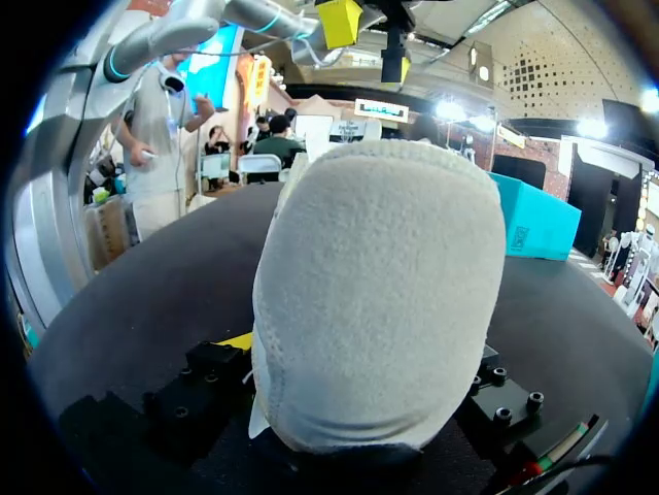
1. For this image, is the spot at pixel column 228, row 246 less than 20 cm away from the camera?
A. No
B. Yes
A
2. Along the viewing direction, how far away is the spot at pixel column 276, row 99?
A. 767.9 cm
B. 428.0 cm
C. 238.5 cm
B
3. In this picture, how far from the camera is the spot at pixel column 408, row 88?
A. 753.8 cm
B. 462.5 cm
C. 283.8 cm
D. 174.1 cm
B
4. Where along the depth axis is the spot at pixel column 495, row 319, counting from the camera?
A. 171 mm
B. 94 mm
A
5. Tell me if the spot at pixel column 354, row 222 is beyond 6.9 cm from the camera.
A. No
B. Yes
A
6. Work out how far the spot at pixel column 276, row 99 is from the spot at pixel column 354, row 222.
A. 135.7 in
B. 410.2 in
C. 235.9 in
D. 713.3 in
C
